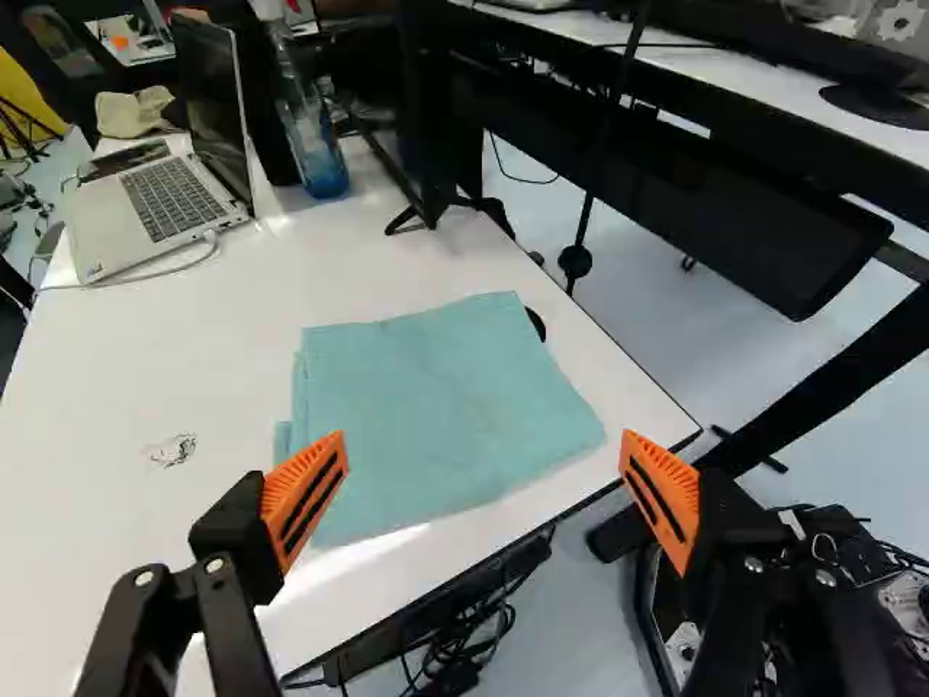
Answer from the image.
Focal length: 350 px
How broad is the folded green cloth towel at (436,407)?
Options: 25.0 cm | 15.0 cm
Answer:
25.0 cm
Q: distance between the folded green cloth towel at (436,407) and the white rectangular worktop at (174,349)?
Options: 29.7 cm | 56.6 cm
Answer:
29.7 cm
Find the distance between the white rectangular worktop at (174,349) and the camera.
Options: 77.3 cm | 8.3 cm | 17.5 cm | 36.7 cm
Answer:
36.7 cm
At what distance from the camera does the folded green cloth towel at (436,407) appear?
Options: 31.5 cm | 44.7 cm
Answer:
31.5 cm
